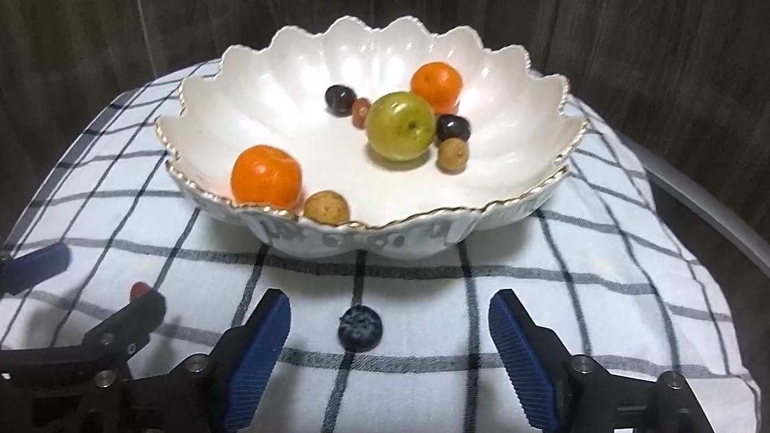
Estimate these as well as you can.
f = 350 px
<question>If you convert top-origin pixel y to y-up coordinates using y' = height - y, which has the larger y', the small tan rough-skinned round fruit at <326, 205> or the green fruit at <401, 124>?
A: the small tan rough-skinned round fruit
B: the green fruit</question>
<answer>B</answer>
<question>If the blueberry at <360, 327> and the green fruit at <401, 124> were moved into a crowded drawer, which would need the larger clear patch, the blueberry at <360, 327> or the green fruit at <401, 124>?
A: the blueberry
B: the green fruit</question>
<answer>B</answer>
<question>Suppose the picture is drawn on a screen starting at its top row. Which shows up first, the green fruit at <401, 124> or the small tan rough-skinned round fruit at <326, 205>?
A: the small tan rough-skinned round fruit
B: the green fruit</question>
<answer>B</answer>
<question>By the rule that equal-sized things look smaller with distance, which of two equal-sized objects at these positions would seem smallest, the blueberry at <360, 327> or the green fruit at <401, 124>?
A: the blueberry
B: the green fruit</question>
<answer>B</answer>
